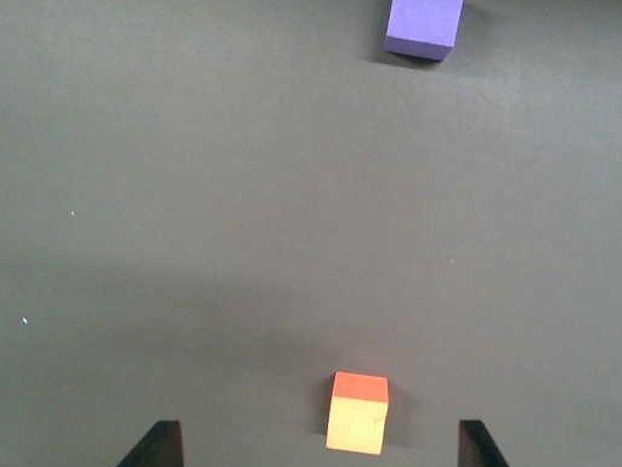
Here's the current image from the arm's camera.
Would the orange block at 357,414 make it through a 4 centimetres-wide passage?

No

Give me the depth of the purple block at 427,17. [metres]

0.410 metres

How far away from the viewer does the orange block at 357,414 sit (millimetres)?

497 millimetres

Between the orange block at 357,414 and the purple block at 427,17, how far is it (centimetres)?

38.8 centimetres

